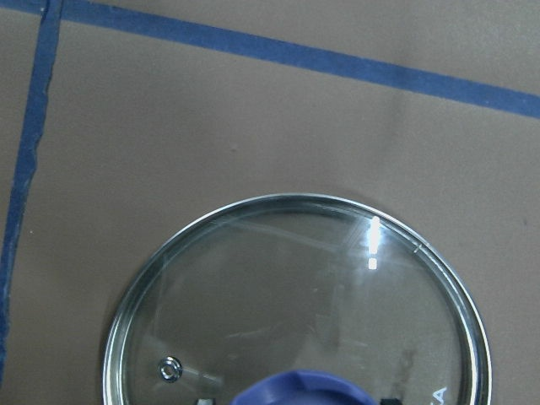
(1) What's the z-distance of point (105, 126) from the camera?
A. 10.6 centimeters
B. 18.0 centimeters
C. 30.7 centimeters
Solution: B. 18.0 centimeters
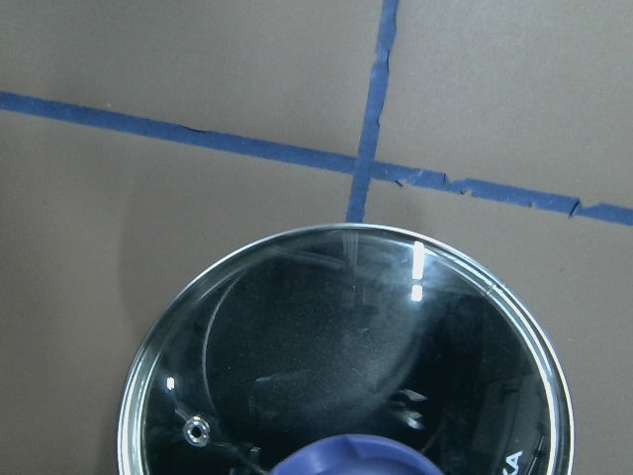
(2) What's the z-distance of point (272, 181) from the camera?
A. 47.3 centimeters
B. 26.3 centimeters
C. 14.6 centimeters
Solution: B. 26.3 centimeters
